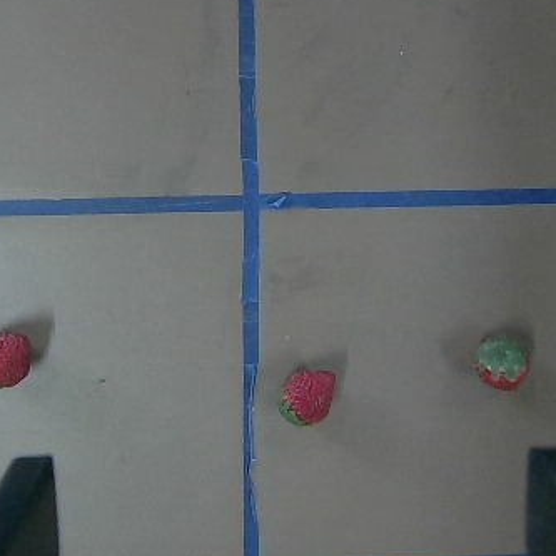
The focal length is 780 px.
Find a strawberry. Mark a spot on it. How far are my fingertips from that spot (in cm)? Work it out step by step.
Where the fingertips would meet: pixel (287, 470), depth ≈ 16.0 cm
Strawberry: pixel (4, 356), depth ≈ 44.7 cm
Forward = object depth - fingertip depth = 44.7 - 16.0 = 28.7 cm
Right of the fingertips ≈ -14.1 cm
Down from the fingertips ≈ 3.8 cm
Straight-line distance = √(forward² + right² + down²) = √(28.7² + (-14.1)² + 3.8²) = 32.2 cm
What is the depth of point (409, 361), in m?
0.49
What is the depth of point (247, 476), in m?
0.49
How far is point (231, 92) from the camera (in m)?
0.47
